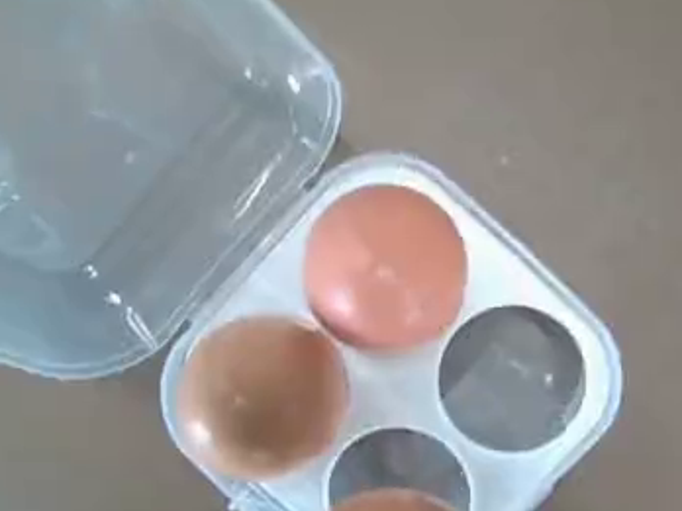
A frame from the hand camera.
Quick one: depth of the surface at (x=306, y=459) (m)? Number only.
0.19
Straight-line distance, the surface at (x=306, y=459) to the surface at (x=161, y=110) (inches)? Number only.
4
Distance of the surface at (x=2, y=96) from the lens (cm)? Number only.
17
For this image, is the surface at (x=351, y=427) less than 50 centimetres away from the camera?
Yep.
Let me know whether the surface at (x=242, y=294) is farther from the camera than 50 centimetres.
Nope.
